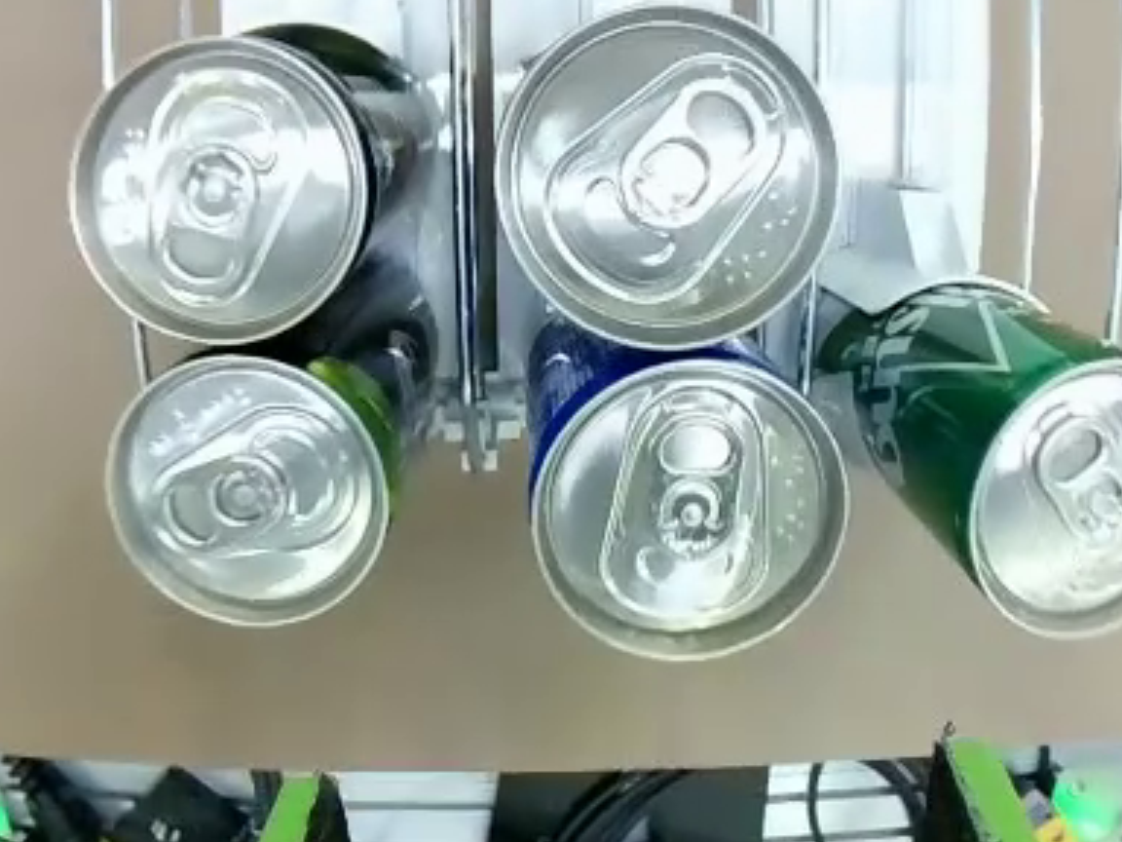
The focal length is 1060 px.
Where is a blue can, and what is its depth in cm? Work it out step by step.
Position in the image: (691, 492)
Endpoints: (533, 491), (845, 491)
Apparent size = 845 - 533 = 312 px
Physical size ≈ 5.0 cm
Depth = focal length * physical size / apparent size = 1060 * 5.0 / 312 = 17.0 cm
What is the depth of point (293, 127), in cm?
16.2
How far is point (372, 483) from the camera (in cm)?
18.4
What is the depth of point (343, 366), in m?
0.191
